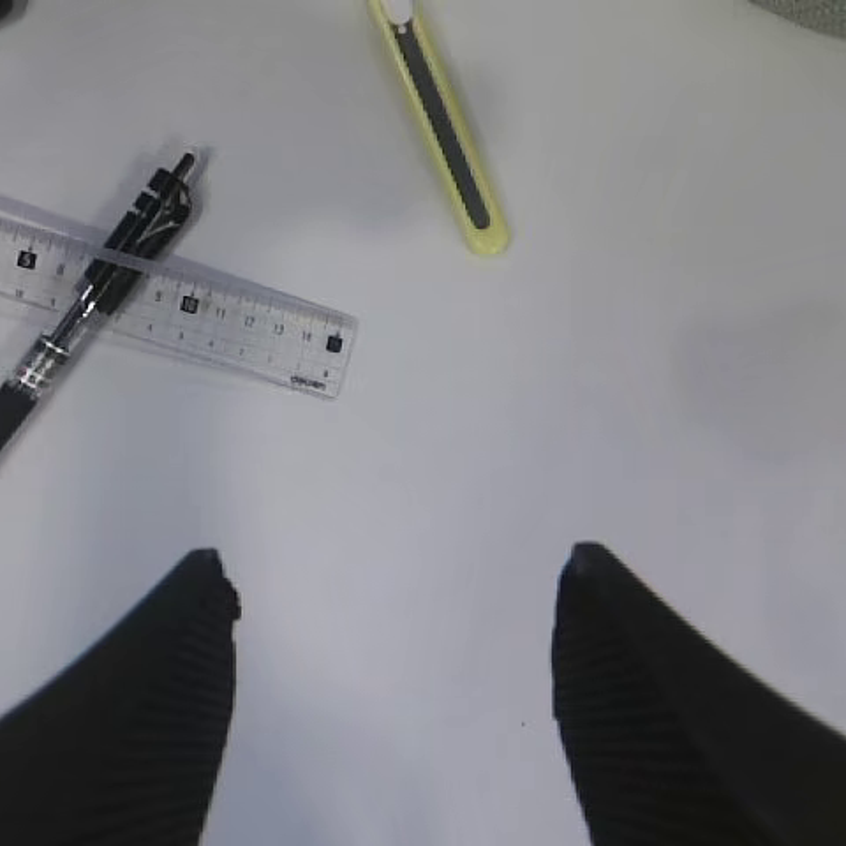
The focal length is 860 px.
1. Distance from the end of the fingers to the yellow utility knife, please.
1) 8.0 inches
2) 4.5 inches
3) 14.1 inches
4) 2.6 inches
1)
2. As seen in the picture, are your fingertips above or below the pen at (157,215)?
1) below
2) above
1)
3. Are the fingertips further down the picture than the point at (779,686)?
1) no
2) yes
1)
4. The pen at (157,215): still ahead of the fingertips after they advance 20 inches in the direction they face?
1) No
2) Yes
1)
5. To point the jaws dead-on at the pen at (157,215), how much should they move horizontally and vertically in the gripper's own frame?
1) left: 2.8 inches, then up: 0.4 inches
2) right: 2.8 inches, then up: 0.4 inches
1)
